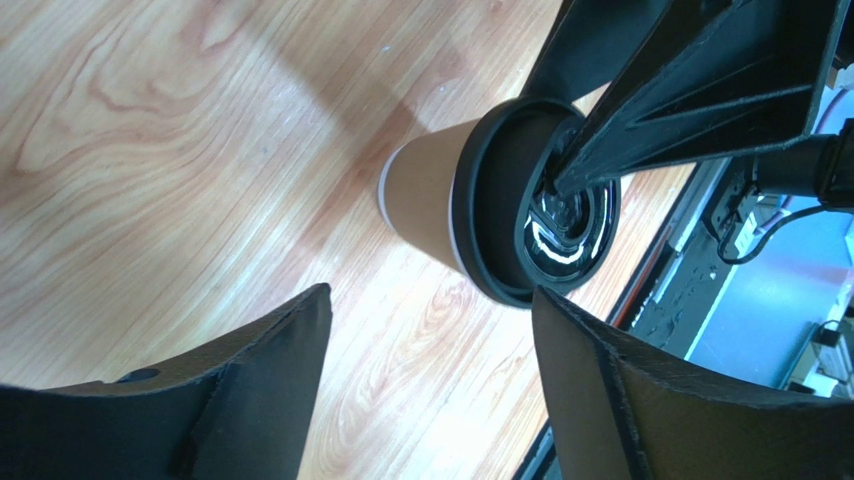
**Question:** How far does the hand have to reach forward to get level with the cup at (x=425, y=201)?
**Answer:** about 5.2cm

